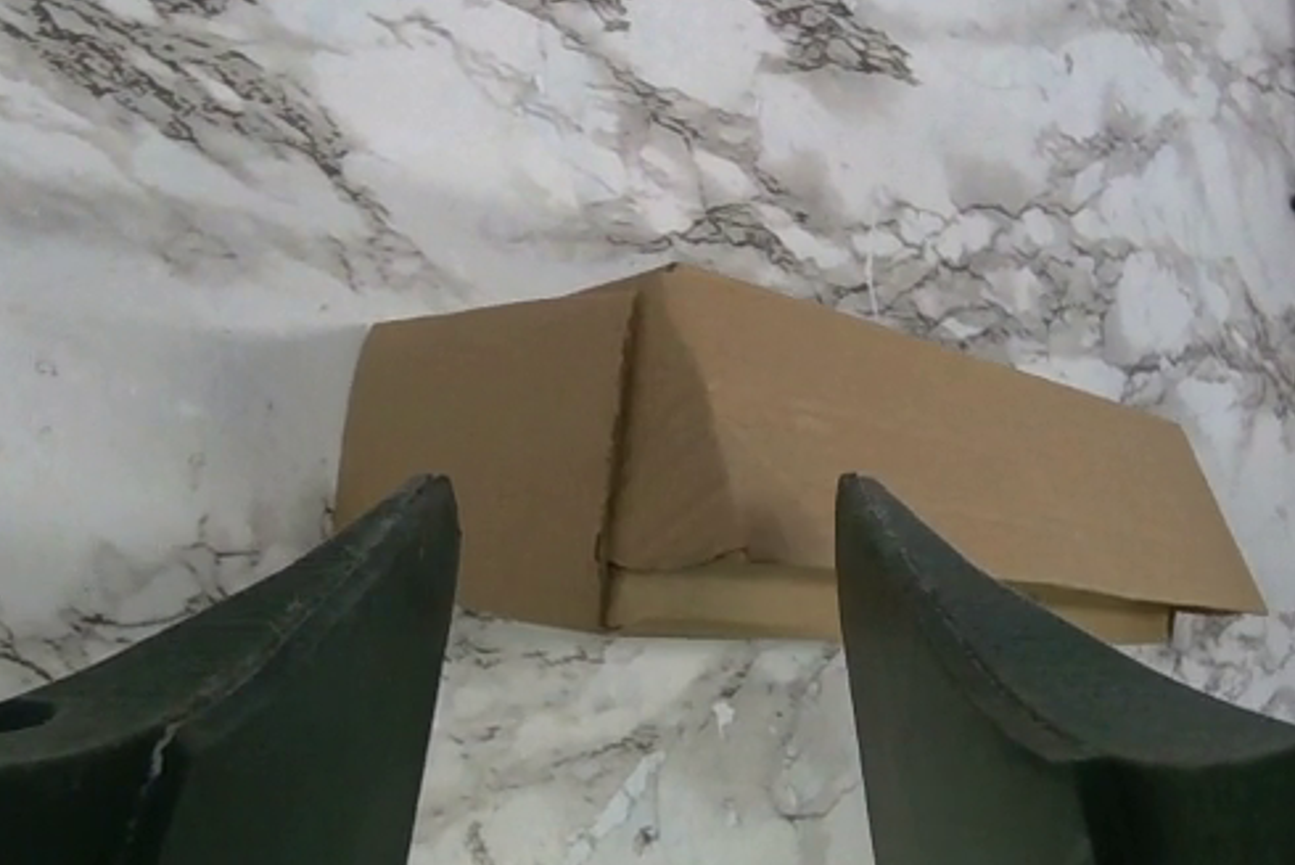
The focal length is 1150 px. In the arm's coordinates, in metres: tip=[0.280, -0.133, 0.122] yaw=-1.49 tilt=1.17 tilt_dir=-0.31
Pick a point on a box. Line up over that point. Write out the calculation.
Box: pixel (643, 419)
Going straight down, the gripper lands at: (294, 506)
Offset right in the picture ~ 0.012 m
Offset up in the picture ~ 0.012 m
Picture right, in the arm's axes = (cos(yaw), sin(yaw)) = (cos(-1.49), sin(-1.49)) = (0.081, -0.997)
Picture up, in the arm's axes = (-sin(yaw), cos(yaw)) = (0.997, 0.081)
Move = offset right * picture right + offset up * picture up = 0.012 * (0.081, -0.997) + 0.012 * (0.997, 0.081) = (0.013, -0.011) m
Goal = tip + move = (0.280, -0.133) + (0.013, -0.011) = (0.293, -0.144) m
Distance to move = sqrt(0.013**2 + (-0.011)**2) = 0.017 m
Lined up already (within 0.02 m)? 0.017 < 0.02, so yes
